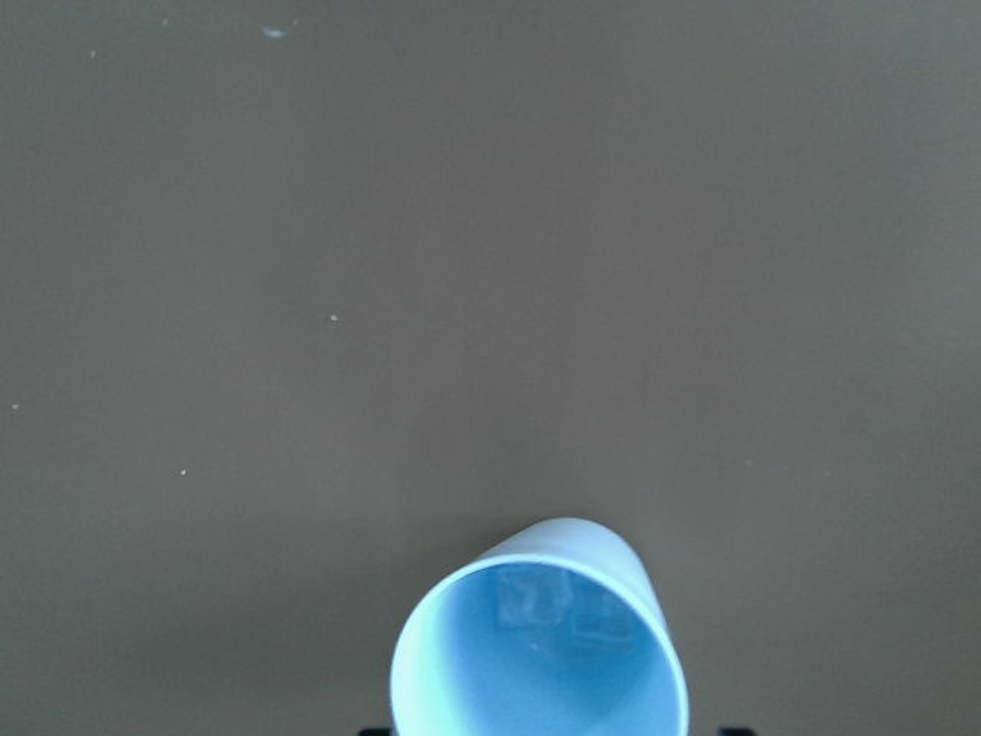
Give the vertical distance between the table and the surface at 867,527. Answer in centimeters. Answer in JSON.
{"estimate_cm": 0.0}
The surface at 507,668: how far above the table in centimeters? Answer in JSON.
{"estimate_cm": 2.4}
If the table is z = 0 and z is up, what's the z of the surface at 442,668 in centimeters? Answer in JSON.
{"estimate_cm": 5.7}
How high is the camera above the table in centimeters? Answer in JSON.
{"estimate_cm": 26.0}
